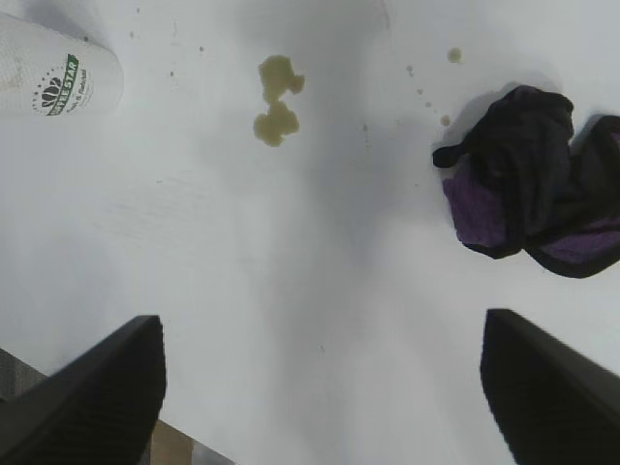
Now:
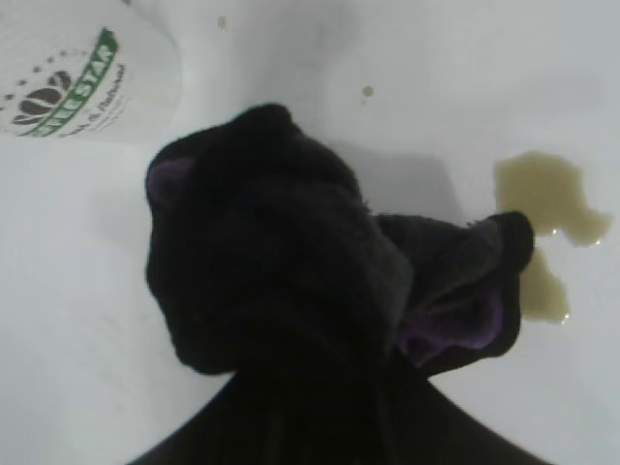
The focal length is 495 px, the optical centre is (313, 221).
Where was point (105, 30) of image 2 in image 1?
[69, 55]
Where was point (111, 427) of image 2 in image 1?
[135, 258]
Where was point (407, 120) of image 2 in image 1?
[220, 57]
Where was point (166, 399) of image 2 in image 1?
[154, 234]
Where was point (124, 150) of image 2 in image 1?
[105, 116]
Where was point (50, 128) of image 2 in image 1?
[60, 107]
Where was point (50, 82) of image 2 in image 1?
[51, 83]
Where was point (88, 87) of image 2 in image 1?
[70, 83]
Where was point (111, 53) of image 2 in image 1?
[76, 65]
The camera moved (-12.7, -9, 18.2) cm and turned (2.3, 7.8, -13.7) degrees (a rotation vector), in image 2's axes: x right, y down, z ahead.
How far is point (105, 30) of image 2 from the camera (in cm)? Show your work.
Same point in image 1: (69, 55)
Lens distortion: small
With the camera's turn undone = (69, 55) rotated by (-2.3, -7.8, 13.7) degrees = (33, 1)
Disparity in x = 33 - 105 = -72 px
Pixels from centre = 33 - 313 = -280 px
Depth = (focal length * move right - pixels from centre * move ahead) / disparity = (495 * (-12.7) - (-280) * 18.2) / (-72) = (-6286.5 - (-5096)) / (-72) = -1190.5 / (-72) = 16.5 cm
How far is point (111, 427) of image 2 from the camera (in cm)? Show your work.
Same point in image 1: (135, 258)
Lens distortion: small
With the camera's turn undone = (135, 258) rotated by (-2.3, -7.8, 13.7) degrees = (48, 226)
Disparity in y = 226 - 427 = -201 px
Pixels from centre = 226 - 221 = 5 px
Depth = (focal length * move down - pixels from centre * move ahead) / disparity = (495 * (-9) - 5 * 18.2) / (-201) = (-4455 - 91) / (-201) = -4546 / (-201) = 22.6 cm
